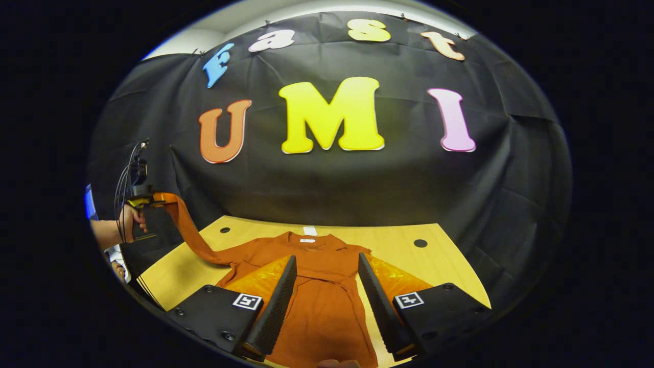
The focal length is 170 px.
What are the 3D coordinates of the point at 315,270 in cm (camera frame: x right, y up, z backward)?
(-3.5, -26.5, -41.4)

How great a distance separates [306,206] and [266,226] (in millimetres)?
230

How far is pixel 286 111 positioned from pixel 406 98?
440mm

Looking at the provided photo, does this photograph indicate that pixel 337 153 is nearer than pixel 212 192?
Yes

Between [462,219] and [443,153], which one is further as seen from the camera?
[462,219]

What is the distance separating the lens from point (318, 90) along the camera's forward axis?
48.4 cm

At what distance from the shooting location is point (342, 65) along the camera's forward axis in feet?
1.482

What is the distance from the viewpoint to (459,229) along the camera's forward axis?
23.21 inches

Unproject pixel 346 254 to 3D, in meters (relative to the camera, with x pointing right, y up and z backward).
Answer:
(0.058, -0.237, -0.475)

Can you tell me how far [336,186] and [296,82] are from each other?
483mm

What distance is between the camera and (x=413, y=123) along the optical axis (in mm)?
474

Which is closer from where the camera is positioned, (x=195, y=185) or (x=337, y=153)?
(x=337, y=153)

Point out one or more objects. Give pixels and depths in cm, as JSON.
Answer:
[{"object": "garment", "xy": [317, 286], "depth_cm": 35.0}, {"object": "wooden counter", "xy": [409, 255], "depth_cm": 45.0}]

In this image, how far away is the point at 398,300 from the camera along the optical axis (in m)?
0.063

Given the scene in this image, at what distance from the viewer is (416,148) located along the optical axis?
49.7cm

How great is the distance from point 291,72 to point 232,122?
0.336 meters

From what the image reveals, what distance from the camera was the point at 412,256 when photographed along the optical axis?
1.445 feet

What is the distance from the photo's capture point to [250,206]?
0.697 metres
